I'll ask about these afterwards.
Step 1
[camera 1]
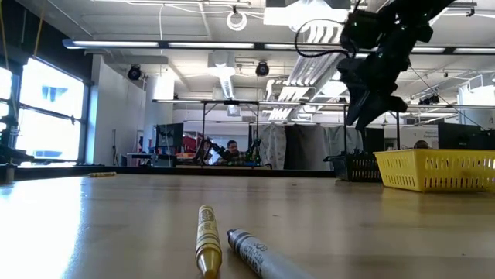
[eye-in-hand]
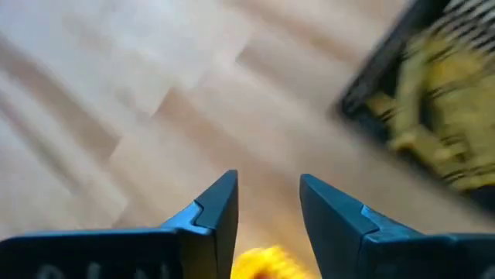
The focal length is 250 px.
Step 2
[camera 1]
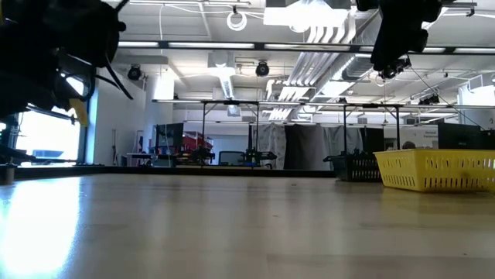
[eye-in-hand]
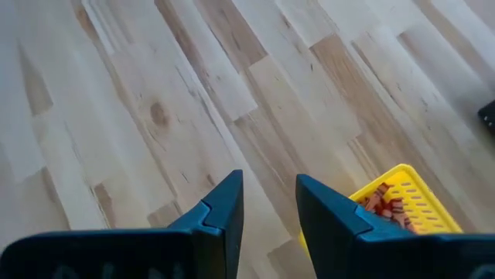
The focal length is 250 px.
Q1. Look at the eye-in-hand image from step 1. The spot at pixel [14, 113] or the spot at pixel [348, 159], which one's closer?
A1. The spot at pixel [348, 159].

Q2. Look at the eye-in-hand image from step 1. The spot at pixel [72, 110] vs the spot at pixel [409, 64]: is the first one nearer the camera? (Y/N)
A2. N.

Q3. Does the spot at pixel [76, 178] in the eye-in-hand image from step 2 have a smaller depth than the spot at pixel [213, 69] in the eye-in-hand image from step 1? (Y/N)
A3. N.

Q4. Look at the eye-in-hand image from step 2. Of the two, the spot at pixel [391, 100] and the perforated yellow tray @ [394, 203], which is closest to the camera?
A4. The perforated yellow tray @ [394, 203].

